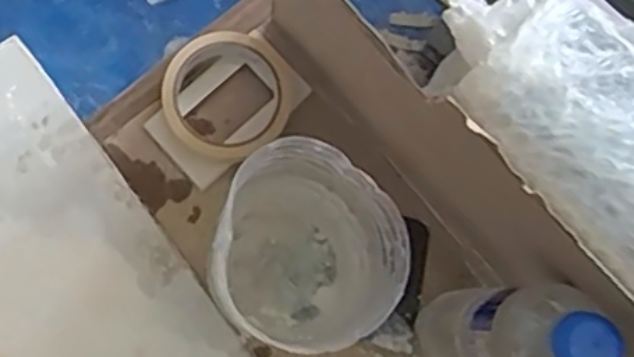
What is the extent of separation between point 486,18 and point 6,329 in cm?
40.3

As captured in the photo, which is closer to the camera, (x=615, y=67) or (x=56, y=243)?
(x=615, y=67)

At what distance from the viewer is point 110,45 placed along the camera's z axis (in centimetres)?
114.0

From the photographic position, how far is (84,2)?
116.1 cm

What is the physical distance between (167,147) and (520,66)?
305 millimetres

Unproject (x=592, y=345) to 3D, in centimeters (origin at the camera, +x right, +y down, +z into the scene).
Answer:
(13.0, 7.8, 41.0)

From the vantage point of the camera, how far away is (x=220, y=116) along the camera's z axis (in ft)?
2.08

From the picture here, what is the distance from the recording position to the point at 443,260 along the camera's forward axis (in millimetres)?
655

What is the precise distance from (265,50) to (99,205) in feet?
0.58

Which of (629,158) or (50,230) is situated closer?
(629,158)

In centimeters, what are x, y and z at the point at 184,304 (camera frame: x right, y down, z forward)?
(-9.9, 9.3, 59.7)

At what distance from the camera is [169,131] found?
611 millimetres

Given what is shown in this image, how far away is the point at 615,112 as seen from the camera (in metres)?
0.40

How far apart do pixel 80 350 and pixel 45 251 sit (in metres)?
0.08

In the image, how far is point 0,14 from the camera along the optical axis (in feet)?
3.77

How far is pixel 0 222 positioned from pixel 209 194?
0.16 metres

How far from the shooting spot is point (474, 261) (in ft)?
2.11

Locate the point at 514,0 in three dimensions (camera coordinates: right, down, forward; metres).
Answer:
(0.101, -0.092, 0.419)

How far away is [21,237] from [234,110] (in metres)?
0.19

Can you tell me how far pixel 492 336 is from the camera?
1.514 ft
